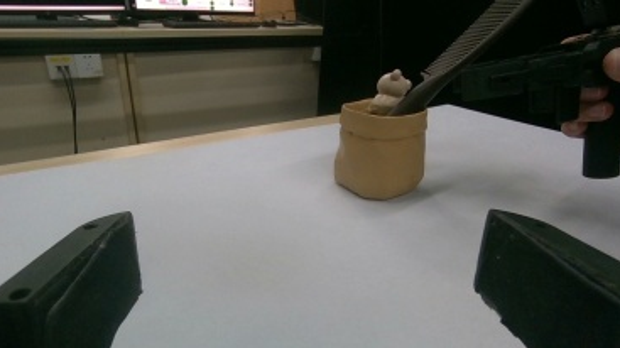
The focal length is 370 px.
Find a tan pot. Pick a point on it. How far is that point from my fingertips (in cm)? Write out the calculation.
Where the fingertips would meet: at (301, 227), depth ≈ 11.4 cm
Tan pot: at (380, 151), depth ≈ 30.9 cm
Forward = object depth - fingertip depth = 30.9 - 11.4 = 19.5 cm
Right of the fingertips ≈ 8.3 cm
Down from the fingertips ≈ -5.2 cm
Total distance = √(forward² + right² + down²) = √(19.5² + 8.3² + (-5.2)²) = 21.8 cm
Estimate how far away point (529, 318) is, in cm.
7.4
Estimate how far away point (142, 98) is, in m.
1.42
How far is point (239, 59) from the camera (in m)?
1.52
